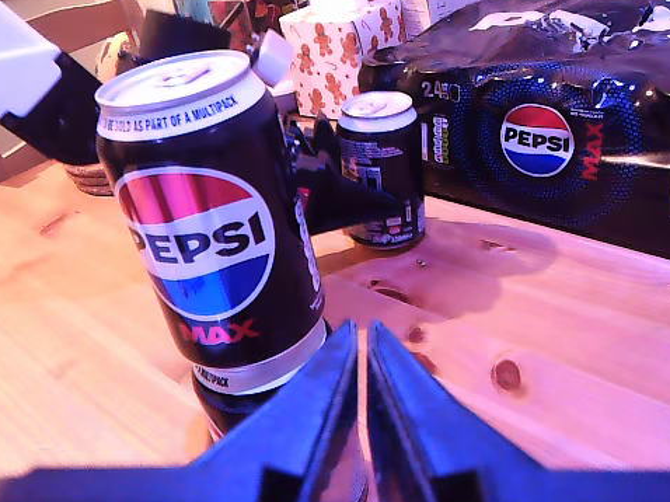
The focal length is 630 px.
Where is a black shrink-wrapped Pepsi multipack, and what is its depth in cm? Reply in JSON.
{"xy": [617, 115], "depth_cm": 42.4}
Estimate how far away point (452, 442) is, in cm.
8.4
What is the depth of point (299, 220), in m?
0.243
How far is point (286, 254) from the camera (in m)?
0.236
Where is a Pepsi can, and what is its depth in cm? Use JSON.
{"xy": [194, 154], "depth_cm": 20.4}
